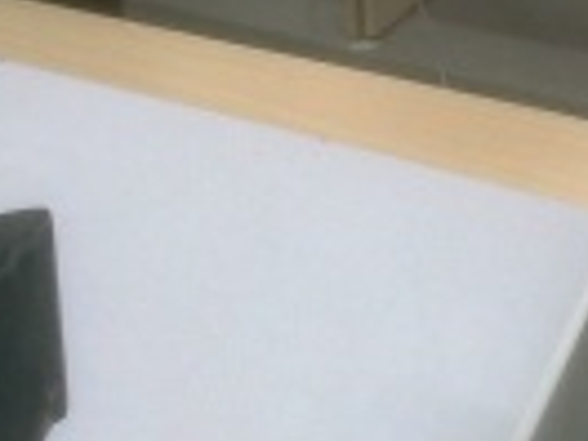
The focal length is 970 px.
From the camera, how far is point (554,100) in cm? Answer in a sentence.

Measured from the camera, point (554,100) is 169.4 centimetres away.

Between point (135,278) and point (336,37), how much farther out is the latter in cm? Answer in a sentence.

The camera's distance to point (336,37) is greater than its distance to point (135,278) by 157.6 centimetres.

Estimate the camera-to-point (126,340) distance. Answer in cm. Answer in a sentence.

From where the picture was taken, point (126,340) is about 34.4 centimetres away.

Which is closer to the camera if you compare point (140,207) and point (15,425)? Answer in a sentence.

Point (140,207) and point (15,425) differ in depth, and the closer of them is point (15,425).

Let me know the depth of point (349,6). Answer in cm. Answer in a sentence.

Point (349,6) appears at a camera distance of 190.8 centimetres.

